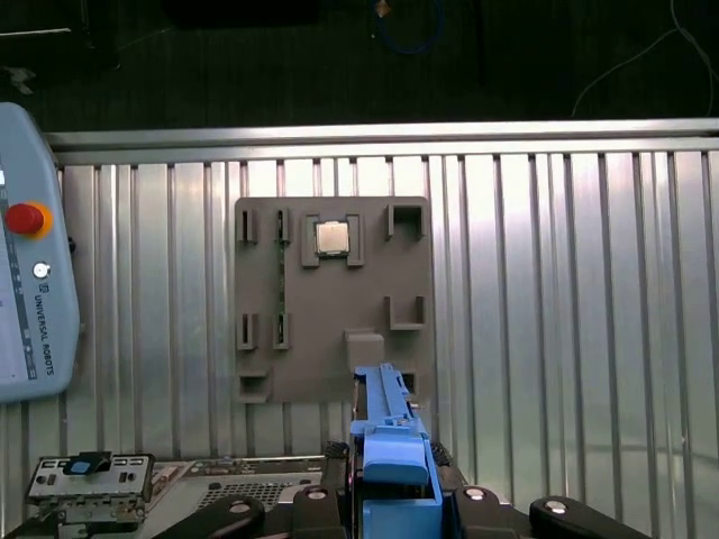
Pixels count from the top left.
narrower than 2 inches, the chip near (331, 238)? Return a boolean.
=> true
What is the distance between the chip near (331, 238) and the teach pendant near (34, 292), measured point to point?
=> 11.8 inches
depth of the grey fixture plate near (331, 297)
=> 18.4 inches
